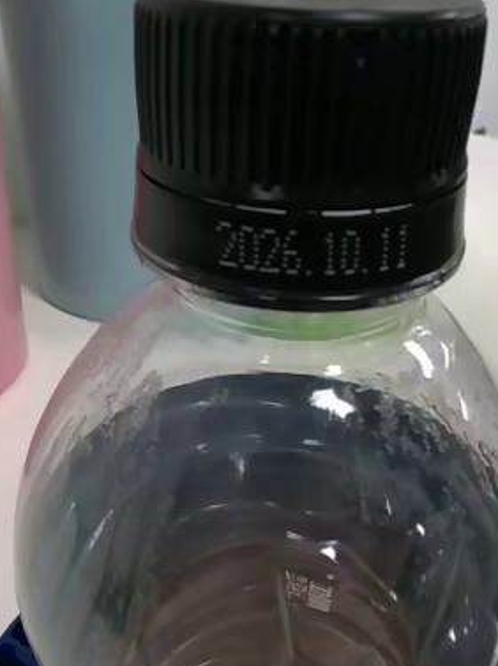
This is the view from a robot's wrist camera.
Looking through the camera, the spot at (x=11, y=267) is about 14 inches away.
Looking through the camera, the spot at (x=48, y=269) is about 18 inches away.
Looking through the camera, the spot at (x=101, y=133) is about 15 inches away.
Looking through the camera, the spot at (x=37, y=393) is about 15 inches away.
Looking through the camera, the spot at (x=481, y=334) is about 17 inches away.
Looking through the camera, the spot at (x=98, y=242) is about 16 inches away.
